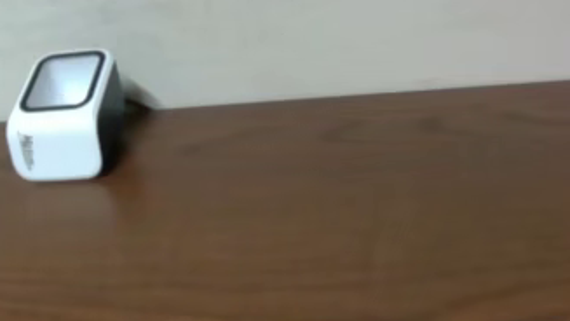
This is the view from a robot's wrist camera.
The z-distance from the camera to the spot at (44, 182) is 51.2cm.
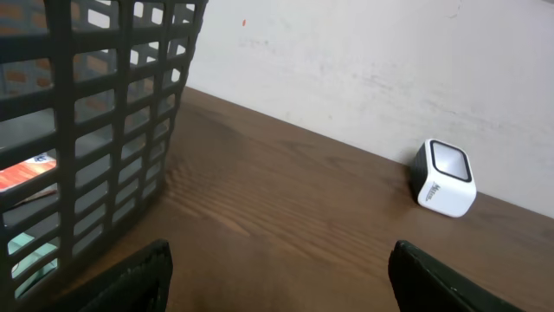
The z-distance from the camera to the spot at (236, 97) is 62.6cm.
